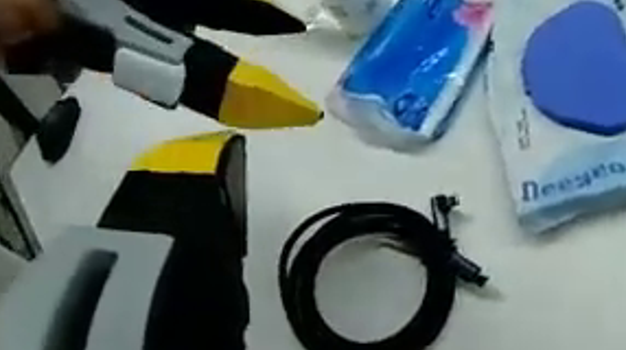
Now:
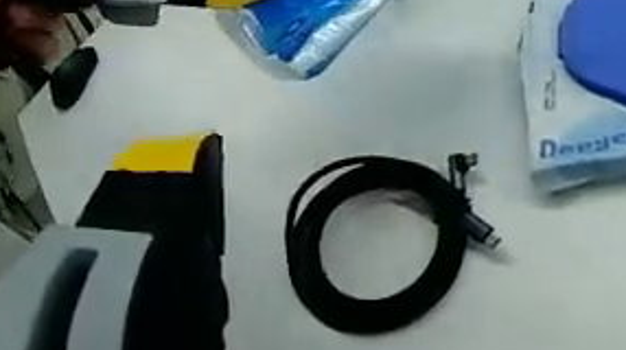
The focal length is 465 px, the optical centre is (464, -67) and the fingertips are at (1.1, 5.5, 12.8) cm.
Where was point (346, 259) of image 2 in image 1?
[341, 303]
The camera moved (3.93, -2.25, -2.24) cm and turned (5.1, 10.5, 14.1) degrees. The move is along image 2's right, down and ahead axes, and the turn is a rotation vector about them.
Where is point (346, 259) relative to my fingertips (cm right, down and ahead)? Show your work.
Same point in image 1: (341, 303)
Lens distortion: too large to triangulate
Estimated depth ≈ 22.9 cm
Right of the camera ≈ -7.3 cm
Down from the camera ≈ 20.2 cm
From the fingertips = (right, down, depth) - fingertips = (-7.3, 20.2, 22.9) - (1.1, 5.5, 12.8) = (-8.4, 14.7, 10.1) cm
Between the fingers? no
